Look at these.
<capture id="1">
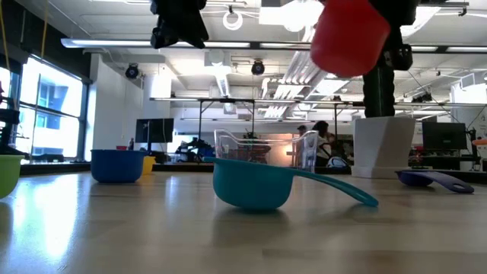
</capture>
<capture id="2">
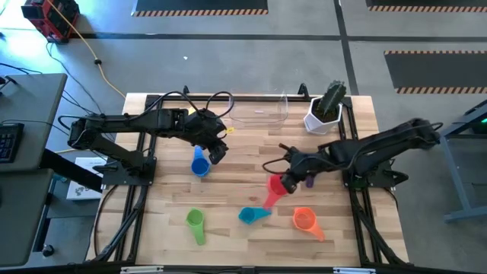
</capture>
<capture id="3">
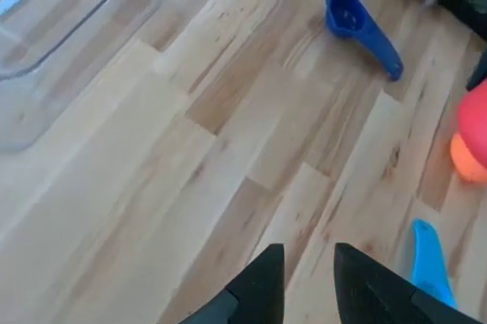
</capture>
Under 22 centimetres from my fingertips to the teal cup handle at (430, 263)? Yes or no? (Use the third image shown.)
no

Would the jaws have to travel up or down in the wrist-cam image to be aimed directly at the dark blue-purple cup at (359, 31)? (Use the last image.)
up

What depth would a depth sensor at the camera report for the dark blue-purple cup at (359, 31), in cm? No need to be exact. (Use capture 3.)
42 centimetres

